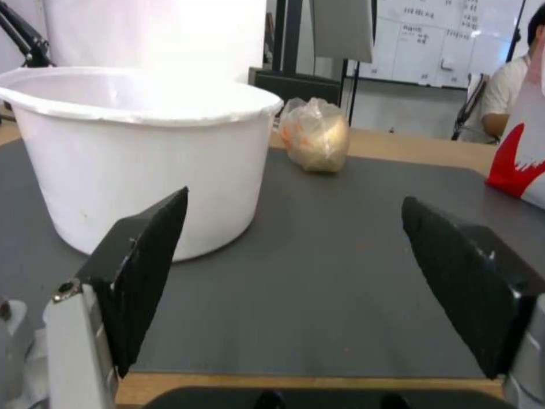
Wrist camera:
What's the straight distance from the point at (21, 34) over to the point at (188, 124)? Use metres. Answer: 0.60 m
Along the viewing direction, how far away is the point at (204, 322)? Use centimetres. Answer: 19 cm
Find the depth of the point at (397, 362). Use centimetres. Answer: 18 cm
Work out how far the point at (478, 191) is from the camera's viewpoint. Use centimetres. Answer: 47 cm
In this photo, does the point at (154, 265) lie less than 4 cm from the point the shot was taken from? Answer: no
